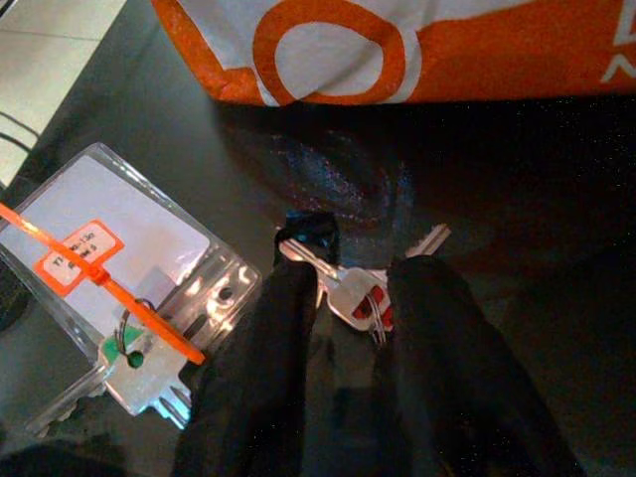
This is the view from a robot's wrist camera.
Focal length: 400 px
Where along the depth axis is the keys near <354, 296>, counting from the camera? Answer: 5.6 inches
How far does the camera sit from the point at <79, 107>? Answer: 7.9 inches
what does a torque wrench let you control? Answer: it lets you control how tightly a bolt or nut is fastened.
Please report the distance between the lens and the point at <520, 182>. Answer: 6.1 inches
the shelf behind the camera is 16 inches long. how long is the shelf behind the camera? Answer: 16 inches
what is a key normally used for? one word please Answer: unlocking
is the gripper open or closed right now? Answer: partly open
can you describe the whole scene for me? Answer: two dark gripper fingers are reaching over a dark surface towards a small bunch of metal keys. to the left there's a clear plastic badge holder with an orange tie and tag, and more metal keys by it. an orange and white bag or package sits at the top, with a bit of light tiled floor showing in the corner.
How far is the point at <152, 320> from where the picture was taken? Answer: 5.0 inches
